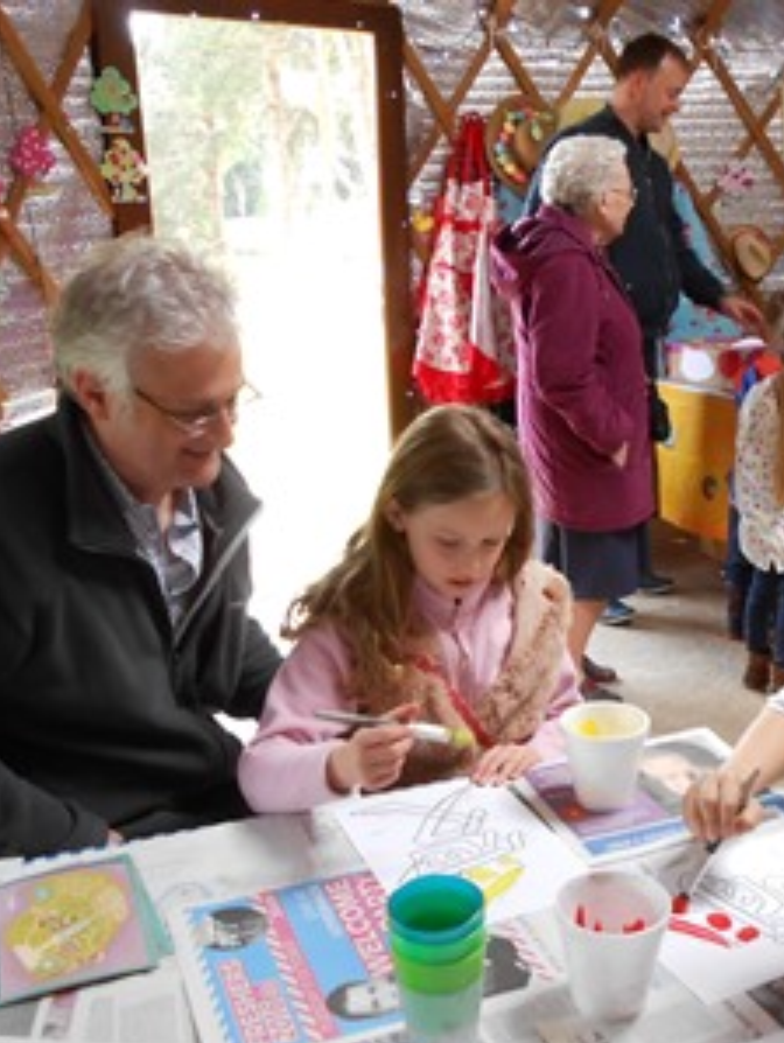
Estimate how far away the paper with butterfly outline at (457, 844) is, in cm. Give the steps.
Edge pixels: (328, 806), (576, 877)
Actual span ≈ 21.6 cm
Apparent span = √((576 - 328)² + (877 - 806)²) = 258 px
Focal length ≈ 1160 px
Distance = focal length · actual span / apparent span = 1160 · 21.6 / 258 = 97.1 cm
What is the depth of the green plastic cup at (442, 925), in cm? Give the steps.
Edge pixels: (431, 873), (431, 991)
Actual span ≈ 7.3 cm
Apparent span = 991 - 873 = 118 px
Distance = focal length · actual span / apparent span = 1160 · 7.3 / 118 = 71.8 cm
